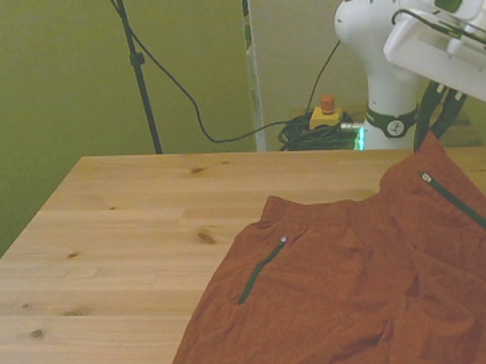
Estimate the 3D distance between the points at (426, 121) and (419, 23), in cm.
13.2
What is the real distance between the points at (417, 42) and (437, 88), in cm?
7.0
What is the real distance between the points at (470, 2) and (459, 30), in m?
0.039
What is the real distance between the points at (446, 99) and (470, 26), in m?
0.103
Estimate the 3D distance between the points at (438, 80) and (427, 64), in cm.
2.7
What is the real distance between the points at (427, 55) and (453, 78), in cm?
4.6
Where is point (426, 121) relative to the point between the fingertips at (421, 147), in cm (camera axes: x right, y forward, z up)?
0.2, -2.8, 3.4
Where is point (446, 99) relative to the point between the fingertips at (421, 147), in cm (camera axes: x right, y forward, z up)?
2.6, -4.0, 6.1
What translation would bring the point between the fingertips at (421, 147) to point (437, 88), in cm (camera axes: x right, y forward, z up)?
1.2, -4.6, 7.4
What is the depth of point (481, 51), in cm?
66.6
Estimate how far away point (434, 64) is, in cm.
67.2
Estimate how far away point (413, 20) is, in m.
0.643
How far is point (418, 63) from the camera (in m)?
0.671
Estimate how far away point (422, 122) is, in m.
0.721
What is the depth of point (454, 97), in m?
0.697
